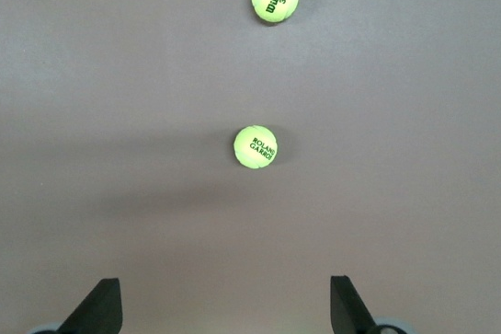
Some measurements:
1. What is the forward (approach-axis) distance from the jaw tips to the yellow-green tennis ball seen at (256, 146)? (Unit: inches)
15.3 inches in the pointing direction.
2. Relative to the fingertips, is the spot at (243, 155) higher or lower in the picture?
In the picture, the spot at (243, 155) appears higher than the fingertips.
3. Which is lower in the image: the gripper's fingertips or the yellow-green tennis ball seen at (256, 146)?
The gripper's fingertips are lower in the image.
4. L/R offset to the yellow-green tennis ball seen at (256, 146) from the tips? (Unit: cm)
Close to 2.6 centimeters right.
